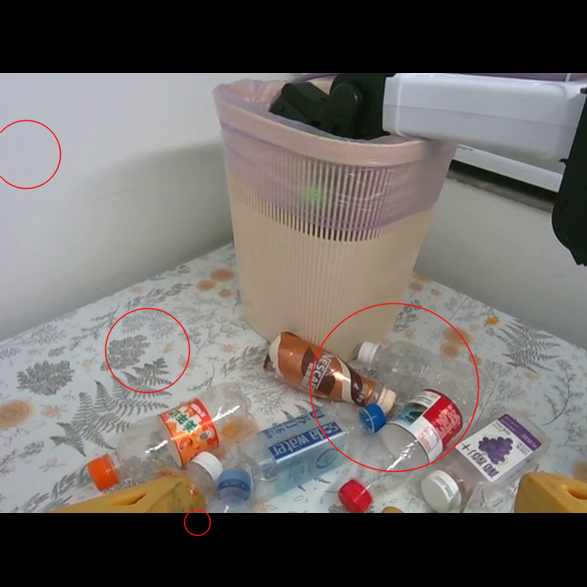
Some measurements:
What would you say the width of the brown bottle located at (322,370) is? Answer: 5.2 cm
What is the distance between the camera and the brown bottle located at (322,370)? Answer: 51.6 cm
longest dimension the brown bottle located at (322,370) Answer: 16.1 cm
